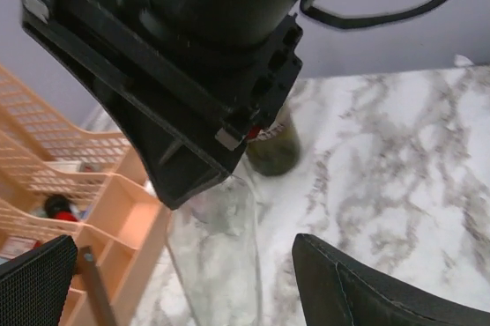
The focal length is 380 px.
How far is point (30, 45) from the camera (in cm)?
70.9
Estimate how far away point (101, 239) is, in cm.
48.3
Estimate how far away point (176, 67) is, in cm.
13.0
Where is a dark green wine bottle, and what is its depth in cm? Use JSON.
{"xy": [271, 151], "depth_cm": 47.3}
